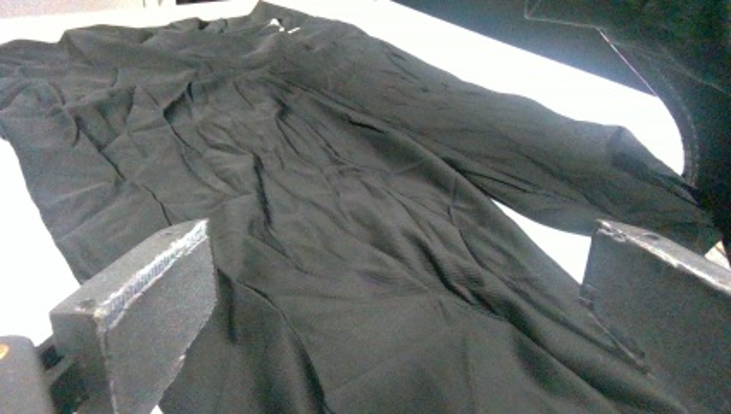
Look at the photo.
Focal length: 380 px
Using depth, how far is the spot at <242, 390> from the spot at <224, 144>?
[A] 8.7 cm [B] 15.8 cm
[B]
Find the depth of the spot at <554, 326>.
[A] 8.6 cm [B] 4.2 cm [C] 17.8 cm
[C]
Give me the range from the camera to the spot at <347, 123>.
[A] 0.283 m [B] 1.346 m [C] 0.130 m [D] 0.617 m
[A]
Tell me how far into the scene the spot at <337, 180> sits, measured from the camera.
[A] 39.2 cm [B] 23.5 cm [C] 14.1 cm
[B]
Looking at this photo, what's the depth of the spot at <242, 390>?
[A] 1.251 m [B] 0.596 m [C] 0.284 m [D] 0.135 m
[D]
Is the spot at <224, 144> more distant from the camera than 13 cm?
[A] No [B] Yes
[B]
